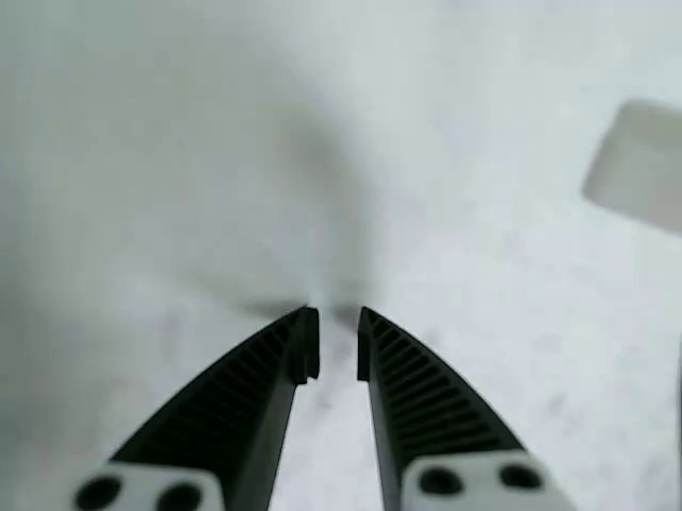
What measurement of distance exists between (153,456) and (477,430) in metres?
0.057

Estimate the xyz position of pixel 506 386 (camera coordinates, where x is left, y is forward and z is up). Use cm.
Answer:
(-5.1, 14.8, -4.0)

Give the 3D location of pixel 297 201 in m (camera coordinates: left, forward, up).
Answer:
(0.011, 0.126, 0.014)

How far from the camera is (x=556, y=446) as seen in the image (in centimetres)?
15.6

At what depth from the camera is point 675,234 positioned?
5.20 inches

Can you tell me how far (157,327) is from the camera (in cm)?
13.8

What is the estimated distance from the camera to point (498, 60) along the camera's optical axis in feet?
0.379

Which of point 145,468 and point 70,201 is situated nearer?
point 145,468

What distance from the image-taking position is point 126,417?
146 millimetres

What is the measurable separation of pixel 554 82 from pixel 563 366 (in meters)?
0.082

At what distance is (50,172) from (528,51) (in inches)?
4.77

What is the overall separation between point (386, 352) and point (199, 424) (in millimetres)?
43

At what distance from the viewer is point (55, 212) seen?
12.6cm

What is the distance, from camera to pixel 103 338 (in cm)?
13.9

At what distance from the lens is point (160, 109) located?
11.7 centimetres

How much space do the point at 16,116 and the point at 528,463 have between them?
134 millimetres

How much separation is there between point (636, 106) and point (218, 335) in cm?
12.6

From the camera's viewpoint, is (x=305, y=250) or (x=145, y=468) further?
(x=305, y=250)

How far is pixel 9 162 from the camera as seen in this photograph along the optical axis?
12.0 centimetres

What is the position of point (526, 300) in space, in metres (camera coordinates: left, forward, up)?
(-0.053, 0.138, -0.013)

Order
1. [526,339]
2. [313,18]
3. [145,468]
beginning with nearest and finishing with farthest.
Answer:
1. [145,468]
2. [313,18]
3. [526,339]

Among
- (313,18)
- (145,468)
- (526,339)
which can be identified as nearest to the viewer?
(145,468)

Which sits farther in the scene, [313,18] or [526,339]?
[526,339]
